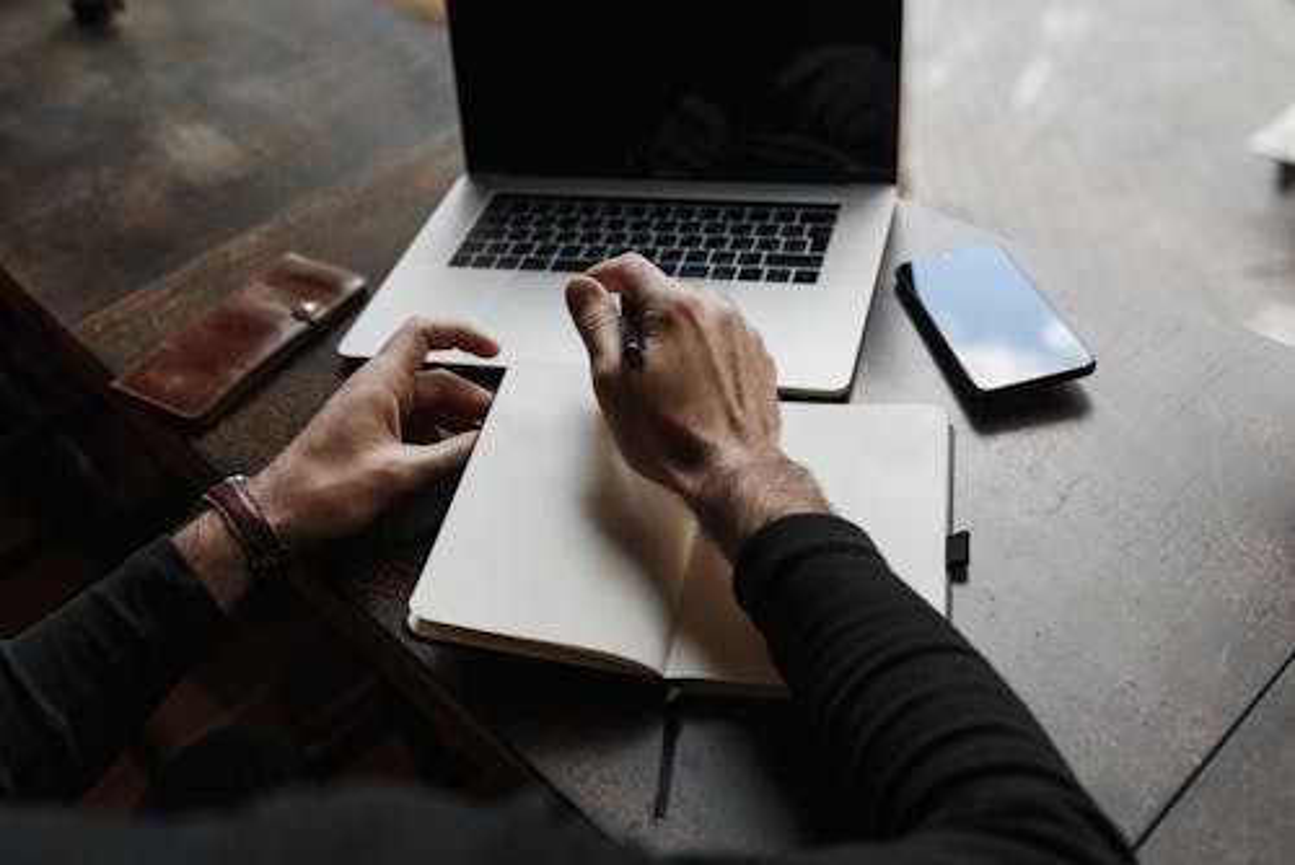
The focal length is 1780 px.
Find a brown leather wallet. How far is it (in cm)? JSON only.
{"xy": [242, 337], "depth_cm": 116.7}
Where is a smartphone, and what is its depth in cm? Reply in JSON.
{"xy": [990, 322], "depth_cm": 109.0}
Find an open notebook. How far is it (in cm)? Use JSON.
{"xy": [643, 542], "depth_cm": 98.1}
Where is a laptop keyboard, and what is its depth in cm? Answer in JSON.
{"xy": [653, 236], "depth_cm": 119.7}
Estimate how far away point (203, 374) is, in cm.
114.6
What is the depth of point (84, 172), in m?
1.42
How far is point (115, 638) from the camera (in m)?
0.99
